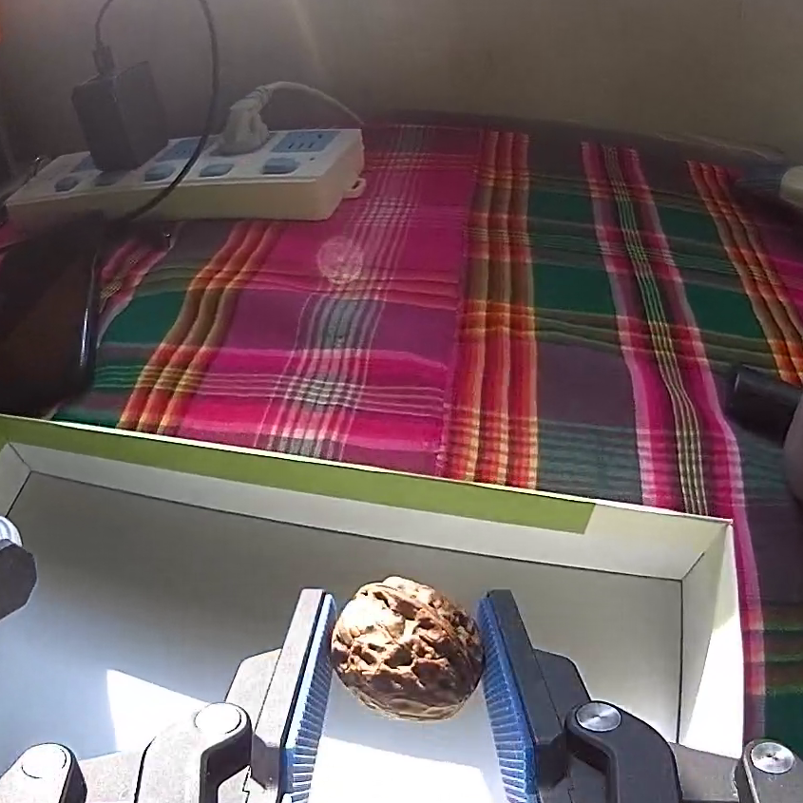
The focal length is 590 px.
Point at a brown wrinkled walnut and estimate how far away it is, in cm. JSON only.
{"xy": [406, 648], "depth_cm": 9.8}
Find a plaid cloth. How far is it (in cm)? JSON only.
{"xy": [523, 310], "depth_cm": 23.4}
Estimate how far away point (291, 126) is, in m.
0.327
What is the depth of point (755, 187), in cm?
28.6
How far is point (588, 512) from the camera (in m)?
0.138
